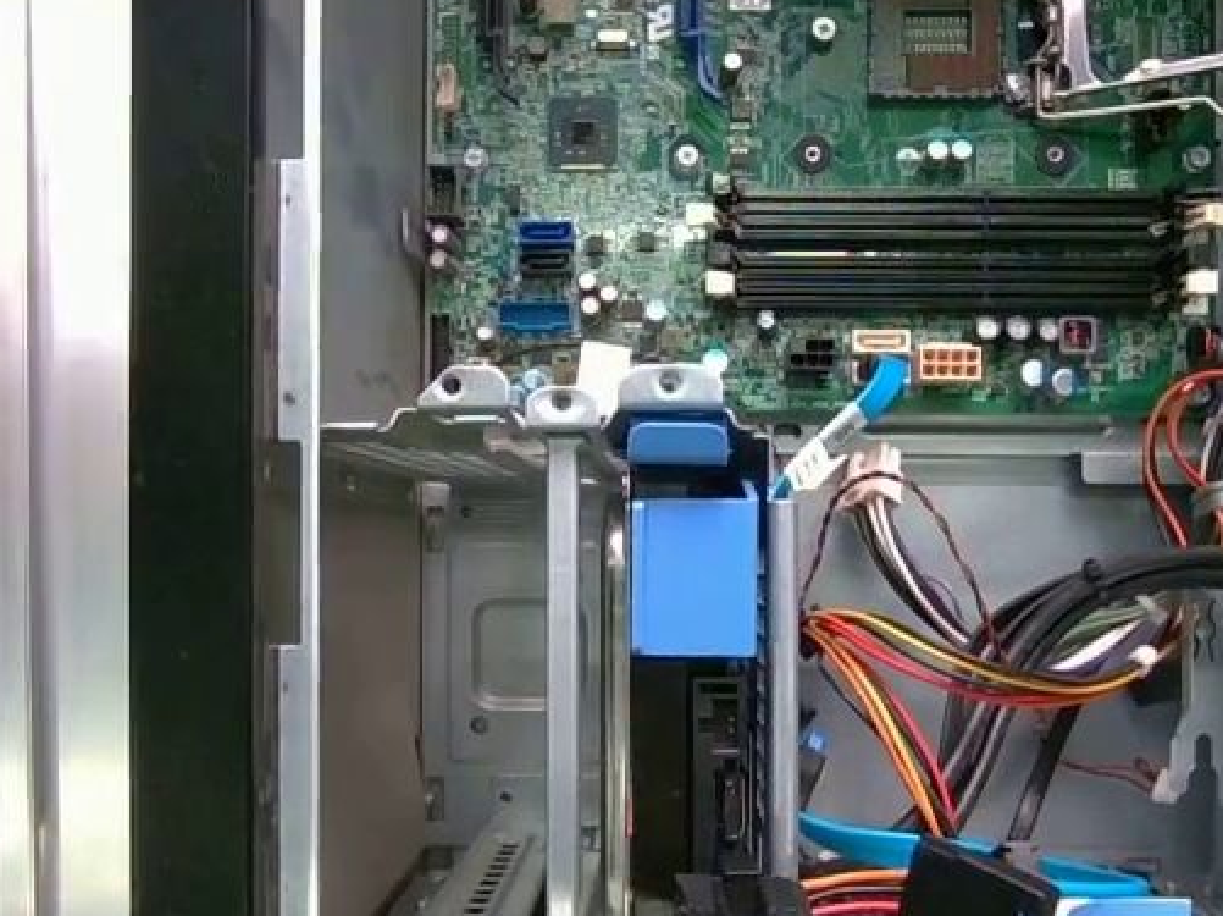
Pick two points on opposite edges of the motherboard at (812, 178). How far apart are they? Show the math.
Real size ≈ 24.3 cm
Opposite edges: (430, 178), (1212, 178)
Size in pixels = 1212 - 430 = 782 px
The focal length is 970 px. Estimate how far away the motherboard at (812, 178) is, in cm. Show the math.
Depth = focal length · real size / size in pixels = 970 · 24.3 / 782 = 30.1 cm
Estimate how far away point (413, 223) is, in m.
0.290
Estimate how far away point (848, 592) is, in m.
0.312
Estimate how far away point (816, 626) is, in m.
0.277
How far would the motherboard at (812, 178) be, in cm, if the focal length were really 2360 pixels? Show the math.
Depth = focal length · real size / size in pixels = 2360 · 24.3 / 782 = 73.3 cm
